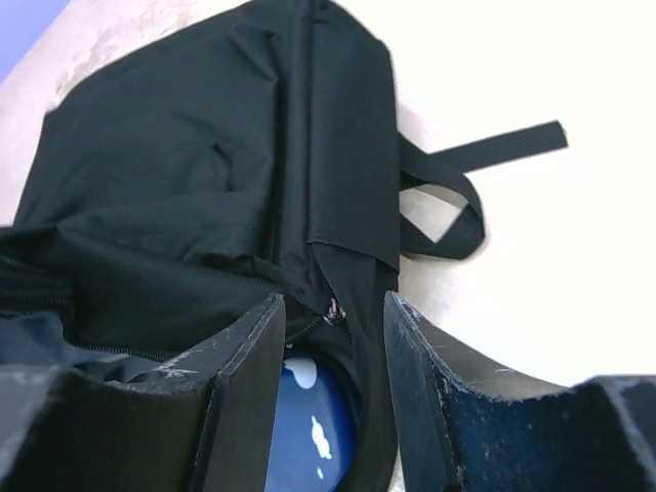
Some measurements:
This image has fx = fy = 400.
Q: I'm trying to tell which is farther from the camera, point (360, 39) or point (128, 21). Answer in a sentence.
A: From the camera's viewpoint, the farther of point (360, 39) and point (128, 21) is point (128, 21).
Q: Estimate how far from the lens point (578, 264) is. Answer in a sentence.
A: The estimated depth of point (578, 264) from the camera is 0.266m.
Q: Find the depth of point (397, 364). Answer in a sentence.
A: Point (397, 364) is at a depth of 0.114m.
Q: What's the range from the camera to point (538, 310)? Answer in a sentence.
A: Point (538, 310) lies at roughly 0.264m from the camera.
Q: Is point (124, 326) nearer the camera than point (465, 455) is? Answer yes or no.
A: no
